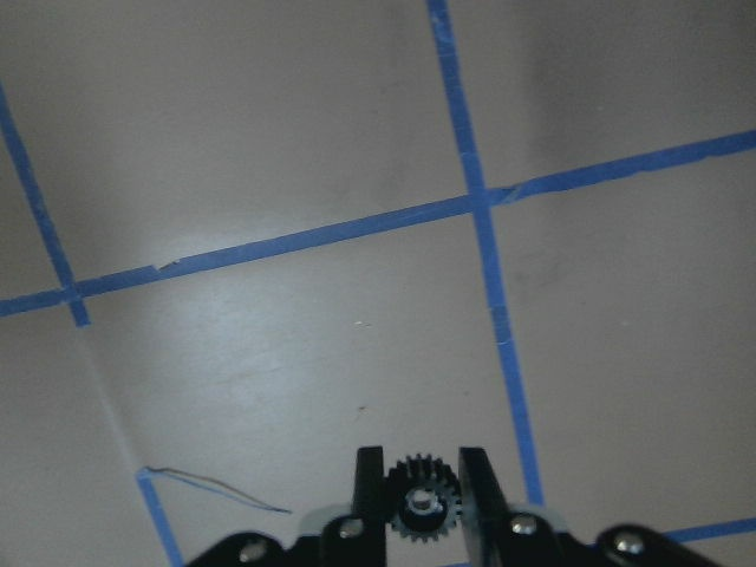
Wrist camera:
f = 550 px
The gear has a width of 1.6 centimetres.
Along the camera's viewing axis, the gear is 14.4 centimetres out.
